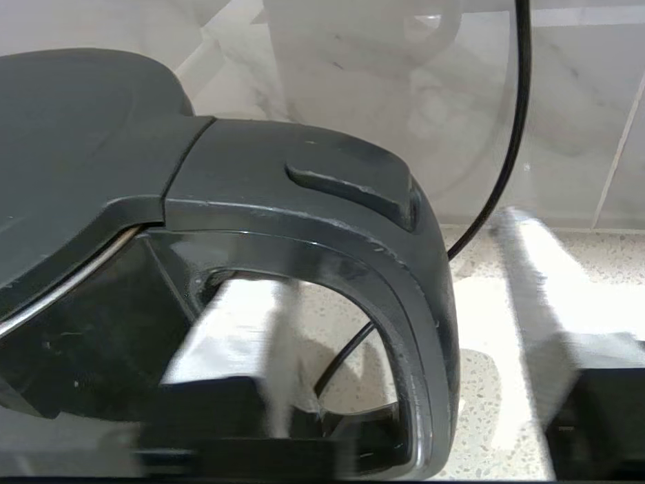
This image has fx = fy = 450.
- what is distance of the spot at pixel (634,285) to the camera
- 328 millimetres
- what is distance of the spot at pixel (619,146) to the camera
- 286 millimetres
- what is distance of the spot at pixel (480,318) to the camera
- 328 millimetres
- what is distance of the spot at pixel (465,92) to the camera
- 283 millimetres
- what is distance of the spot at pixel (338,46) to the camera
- 280 millimetres
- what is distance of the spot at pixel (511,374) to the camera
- 295 millimetres
